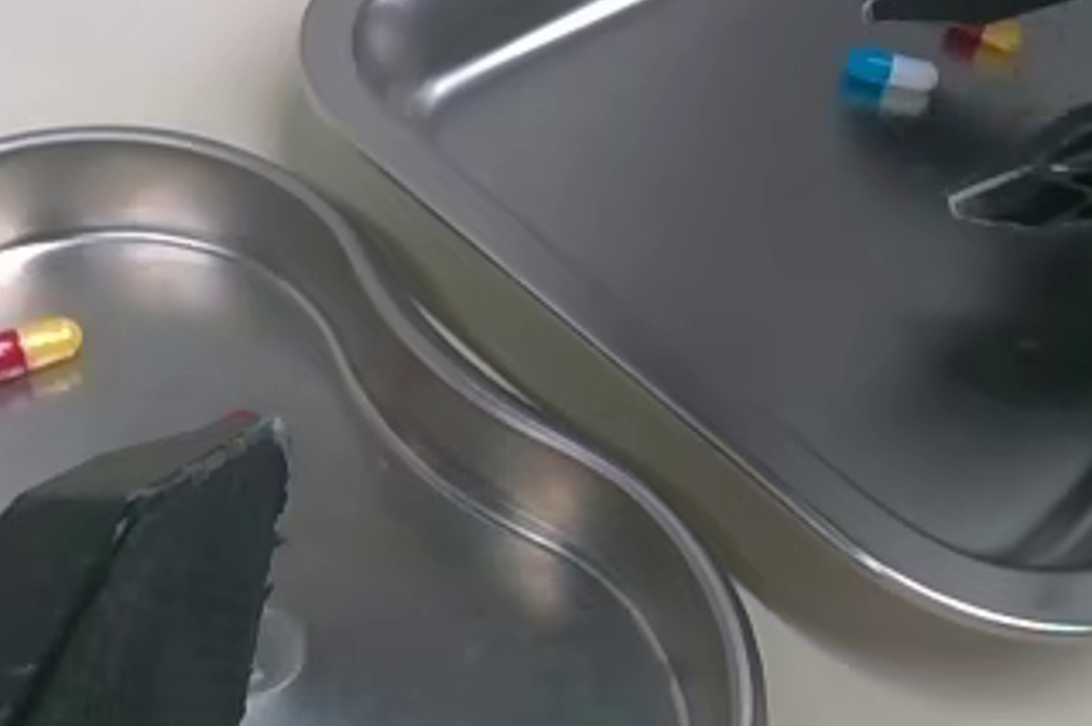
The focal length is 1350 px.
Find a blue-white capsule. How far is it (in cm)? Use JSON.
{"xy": [888, 83], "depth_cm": 32.1}
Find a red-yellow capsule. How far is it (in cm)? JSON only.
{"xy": [991, 42], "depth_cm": 34.4}
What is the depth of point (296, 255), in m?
0.243
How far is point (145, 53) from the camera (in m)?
0.287
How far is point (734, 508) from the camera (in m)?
0.222
